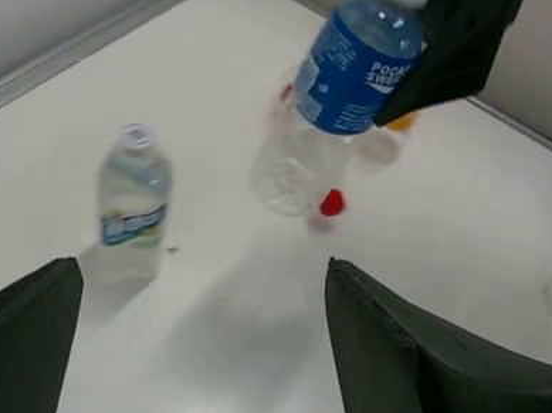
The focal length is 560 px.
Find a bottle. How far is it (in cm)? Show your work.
Location: (136, 173)
Edge pixels: (98, 203), (167, 204)
Span in pixels = √((167 − 98)² + (204 − 203)²) = 69 px
True span ≈ 6.1 cm
Distance from the camera = focal length × true span / span in pixels = 560 × 6.1 / 69 = 49.5 cm
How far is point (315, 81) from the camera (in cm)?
36.1
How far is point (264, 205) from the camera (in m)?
0.672
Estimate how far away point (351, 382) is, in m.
0.121
